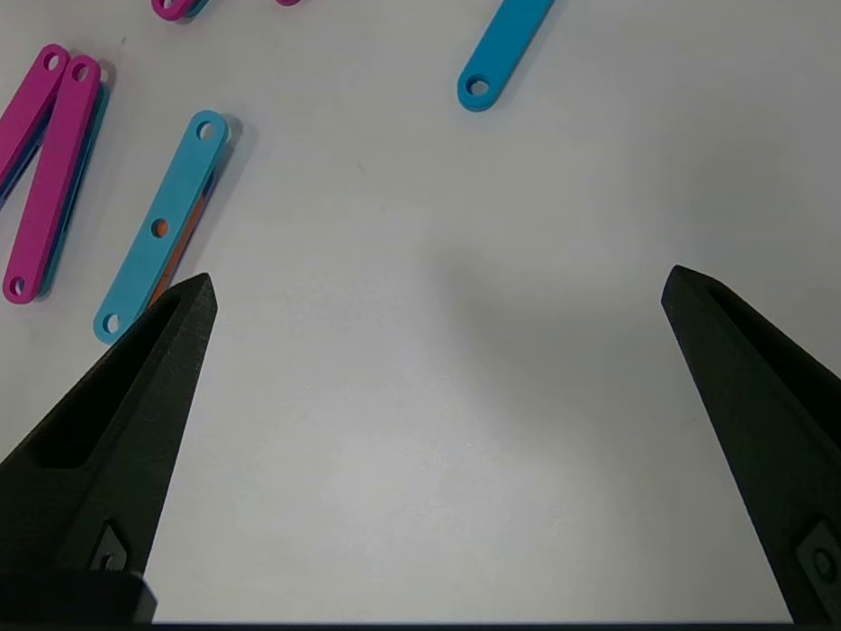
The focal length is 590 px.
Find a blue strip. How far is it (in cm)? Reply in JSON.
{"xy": [483, 62], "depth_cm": 24.5}
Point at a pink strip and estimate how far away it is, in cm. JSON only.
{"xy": [7, 141], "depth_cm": 30.0}
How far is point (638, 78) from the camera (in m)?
0.238
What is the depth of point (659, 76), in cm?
23.6
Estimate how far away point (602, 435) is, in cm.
22.7
